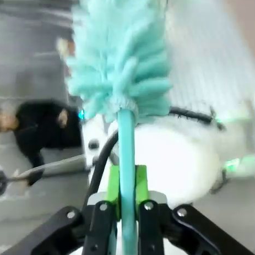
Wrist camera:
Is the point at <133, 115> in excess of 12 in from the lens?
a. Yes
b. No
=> b.
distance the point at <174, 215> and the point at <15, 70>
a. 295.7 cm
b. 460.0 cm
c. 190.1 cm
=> a.
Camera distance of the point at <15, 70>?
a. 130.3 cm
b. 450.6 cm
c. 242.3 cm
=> c.
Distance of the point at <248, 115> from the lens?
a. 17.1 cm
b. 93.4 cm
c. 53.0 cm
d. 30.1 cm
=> c.
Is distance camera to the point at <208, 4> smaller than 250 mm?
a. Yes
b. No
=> b.
